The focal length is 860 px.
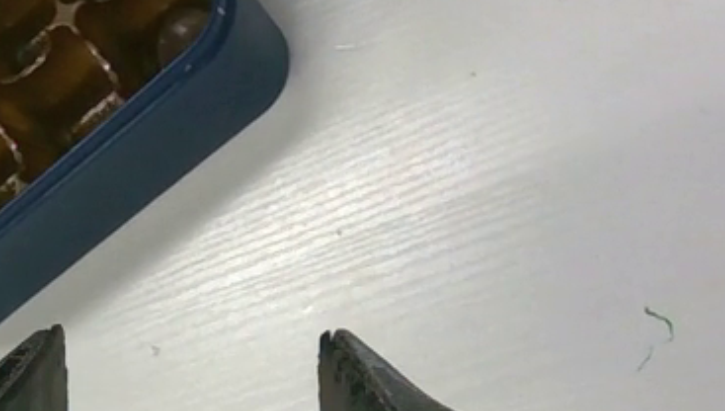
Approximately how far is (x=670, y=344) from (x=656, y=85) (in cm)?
7.6

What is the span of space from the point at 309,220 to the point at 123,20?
0.092 meters

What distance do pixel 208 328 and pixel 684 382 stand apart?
0.145 meters

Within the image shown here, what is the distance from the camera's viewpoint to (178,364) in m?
0.289

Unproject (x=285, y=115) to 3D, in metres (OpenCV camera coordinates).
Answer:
(-0.028, -0.031, 0.298)

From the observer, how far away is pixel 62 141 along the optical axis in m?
0.298

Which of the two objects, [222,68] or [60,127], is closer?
[222,68]

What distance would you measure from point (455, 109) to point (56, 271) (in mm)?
152

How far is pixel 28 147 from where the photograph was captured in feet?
0.931

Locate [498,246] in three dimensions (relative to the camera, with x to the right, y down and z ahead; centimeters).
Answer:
(4.0, 1.3, 27.4)

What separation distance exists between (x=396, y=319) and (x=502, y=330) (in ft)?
0.106

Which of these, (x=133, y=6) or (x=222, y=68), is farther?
(x=133, y=6)

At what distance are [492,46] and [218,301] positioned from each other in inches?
4.82

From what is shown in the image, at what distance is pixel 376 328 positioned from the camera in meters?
0.277

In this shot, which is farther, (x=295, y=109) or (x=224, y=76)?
(x=295, y=109)

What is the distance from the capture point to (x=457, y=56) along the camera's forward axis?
0.289m

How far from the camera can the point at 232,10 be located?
25.0 centimetres

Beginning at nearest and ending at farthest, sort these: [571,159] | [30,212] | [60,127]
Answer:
[30,212]
[571,159]
[60,127]

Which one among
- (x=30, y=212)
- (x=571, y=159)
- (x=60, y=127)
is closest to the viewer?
(x=30, y=212)

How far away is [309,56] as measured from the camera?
0.987ft

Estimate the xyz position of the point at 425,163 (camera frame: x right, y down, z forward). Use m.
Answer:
(0.019, -0.013, 0.284)

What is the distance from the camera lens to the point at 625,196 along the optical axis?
269mm

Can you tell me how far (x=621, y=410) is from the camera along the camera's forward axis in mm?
257
